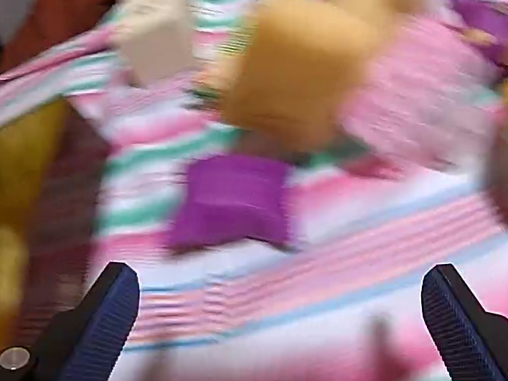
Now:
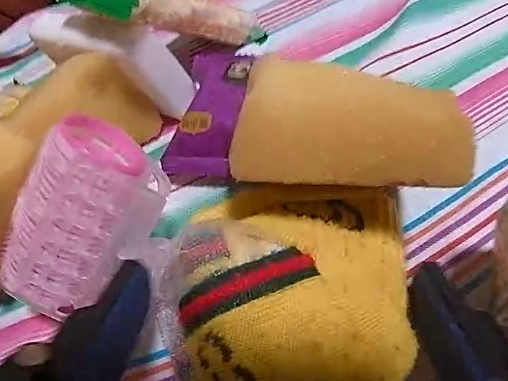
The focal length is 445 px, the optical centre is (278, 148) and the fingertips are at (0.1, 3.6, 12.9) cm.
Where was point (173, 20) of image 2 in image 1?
out of view
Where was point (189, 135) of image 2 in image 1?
[474, 44]
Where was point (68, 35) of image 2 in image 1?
out of view
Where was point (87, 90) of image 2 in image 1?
[385, 3]
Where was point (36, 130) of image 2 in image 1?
[371, 20]
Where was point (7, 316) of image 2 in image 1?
[307, 174]
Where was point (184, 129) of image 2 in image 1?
[468, 40]
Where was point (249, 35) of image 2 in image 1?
out of view
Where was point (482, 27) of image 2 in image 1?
out of view
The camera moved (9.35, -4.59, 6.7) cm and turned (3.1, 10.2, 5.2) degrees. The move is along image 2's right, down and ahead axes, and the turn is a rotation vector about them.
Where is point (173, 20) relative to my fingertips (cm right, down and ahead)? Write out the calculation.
Same point in image 1: out of view, so can't triangulate
Depth ~ 18.2 cm
Right of the camera ~ -4.5 cm
Down from the camera ~ -5.5 cm
Offset = (right, down, depth) - fingertips = (-4.5, -5.5, 18.2) - (0.1, 3.6, 12.9) = (-4.6, -9.1, 5.3) cm
If I closed now, would that point be between the fingertips? no
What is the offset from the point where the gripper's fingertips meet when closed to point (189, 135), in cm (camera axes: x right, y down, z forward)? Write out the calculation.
Same point in image 1: (474, 44)
Lens distortion: too large to triangulate
Depth ~ 17.0 cm
Right of the camera = (x - centre x) * depth / focal length = (189 - 278) * 17.0 / 445 = -3.4 cm
Down from the camera = (y - centre y) * depth / focal length = (135 - 148) * 17.0 / 445 = -0.5 cm
Offset = (right, down, depth) - fingertips = (-3.4, -0.5, 17.0) - (0.1, 3.6, 12.9) = (-3.5, -4.1, 4.1) cm
If I closed now, would that point be between the fingertips? no
